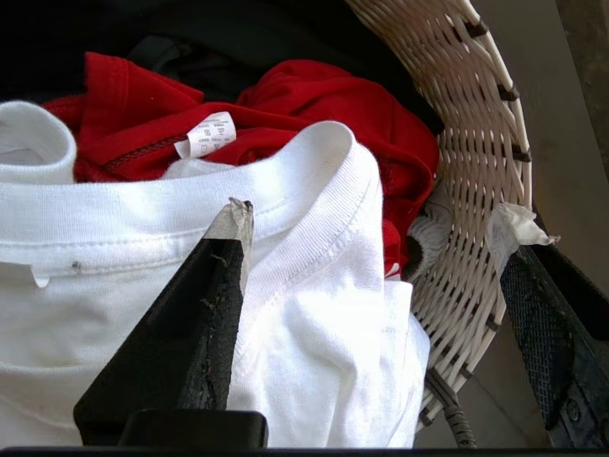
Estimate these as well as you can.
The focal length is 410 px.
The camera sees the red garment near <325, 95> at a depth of 21.6 centimetres.
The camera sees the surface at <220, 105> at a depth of 18.8 centimetres.
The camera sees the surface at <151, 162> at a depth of 17.4 centimetres.
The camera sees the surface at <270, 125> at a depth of 20.0 centimetres.
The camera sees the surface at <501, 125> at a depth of 22.9 centimetres.
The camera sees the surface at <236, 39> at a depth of 20.0 centimetres.
